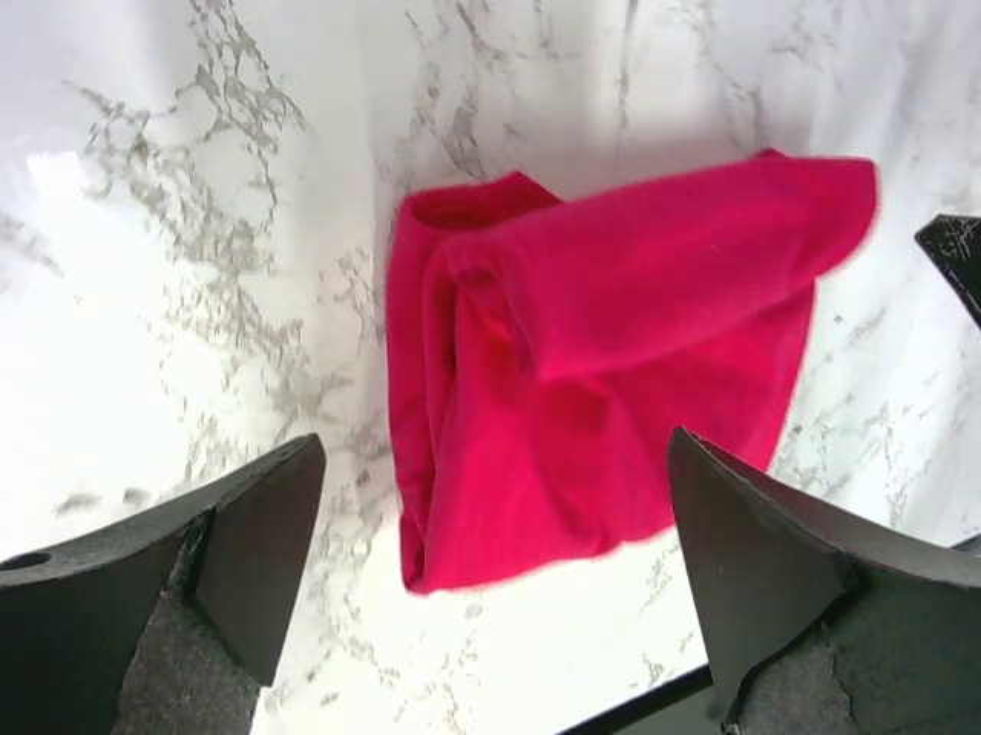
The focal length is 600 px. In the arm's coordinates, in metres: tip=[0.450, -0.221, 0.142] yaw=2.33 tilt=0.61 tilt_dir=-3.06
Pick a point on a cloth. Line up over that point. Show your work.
Cloth: at (563, 333)
Where the gripper would land: (382, 313)
Error right in the picture ≈ 0.047 m
Error up in the picture ≈ 0.007 m (as if seen from straight overhead; perspective puts the point's pixel below the landing spot)
Picture right, in the arm's axes = (cos(yaw), sin(yaw)) = (cos(2.33), sin(2.33)) = (-0.688, 0.725)
Picture up, in the arm's axes = (-sin(yaw), cos(yaw)) = (-0.725, -0.688)
Move = error right × picture right + error up × picture up = 0.047 × (-0.688, 0.725) + 0.007 × (-0.725, -0.688) = (-0.037, 0.029) m
New position = tip + move = (0.450, -0.221) + (-0.037, 0.029) = (0.413, -0.192) m
Distance to move = √((-0.037)² + 0.029²) = 0.047 m
Lined up already (within 0.02 m)? 0.047 ≥ 0.02, so no
